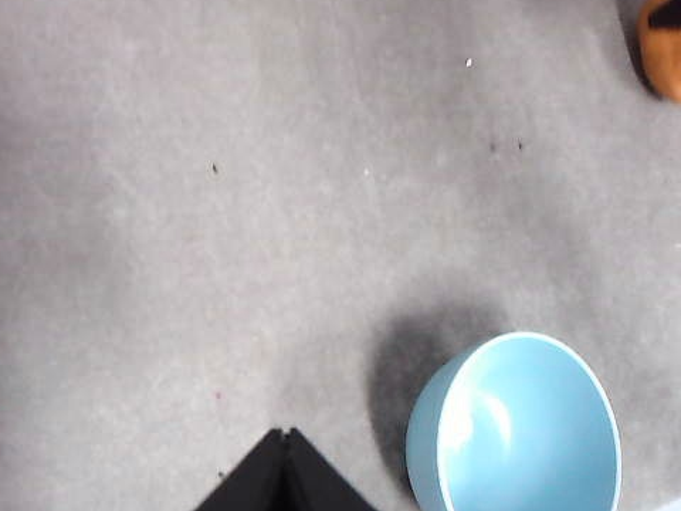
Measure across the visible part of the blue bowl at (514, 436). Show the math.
Actual size ≈ 11.3 cm
Edges: (406, 452), (619, 452)
Size in pixels = 619 − 406 = 213 px
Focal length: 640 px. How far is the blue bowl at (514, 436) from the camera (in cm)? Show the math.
Depth = focal length × actual size / size in pixels = 640 × 11.3 / 213 = 34.0 cm
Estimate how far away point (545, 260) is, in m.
0.41
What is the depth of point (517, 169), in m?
0.41
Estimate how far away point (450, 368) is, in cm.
31.4
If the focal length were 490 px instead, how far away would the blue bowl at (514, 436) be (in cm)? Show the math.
Depth = focal length × actual size / size in pixels = 490 × 11.3 / 213 = 26.0 cm
